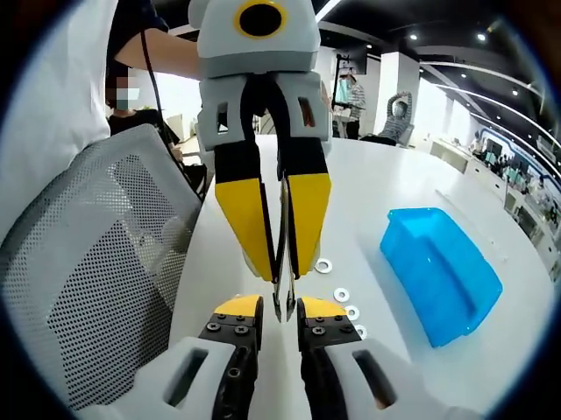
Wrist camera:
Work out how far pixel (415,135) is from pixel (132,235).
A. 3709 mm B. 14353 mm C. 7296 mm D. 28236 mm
A
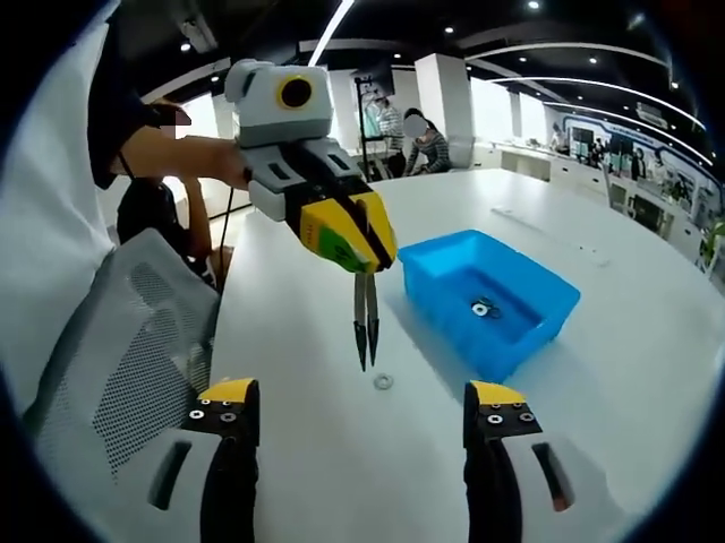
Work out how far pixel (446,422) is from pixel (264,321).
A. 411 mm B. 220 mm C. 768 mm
B
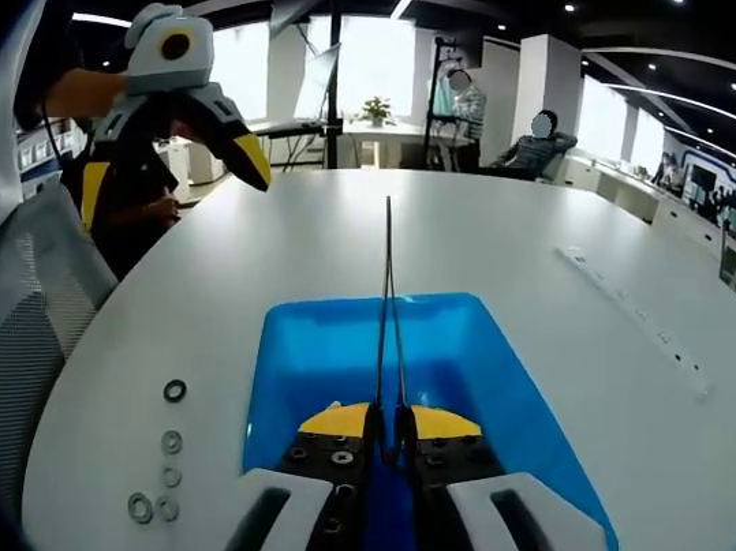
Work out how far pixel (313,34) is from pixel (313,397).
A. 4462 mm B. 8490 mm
A
